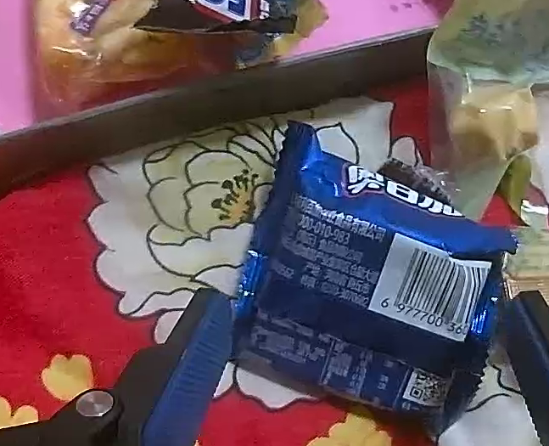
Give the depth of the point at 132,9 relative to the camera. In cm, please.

14.2 centimetres.

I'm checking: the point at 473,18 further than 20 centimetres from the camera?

No.

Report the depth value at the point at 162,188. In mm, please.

155 millimetres.

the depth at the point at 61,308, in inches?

5.7 inches.

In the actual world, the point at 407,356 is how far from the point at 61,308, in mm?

98 millimetres.

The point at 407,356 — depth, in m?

0.129 metres.

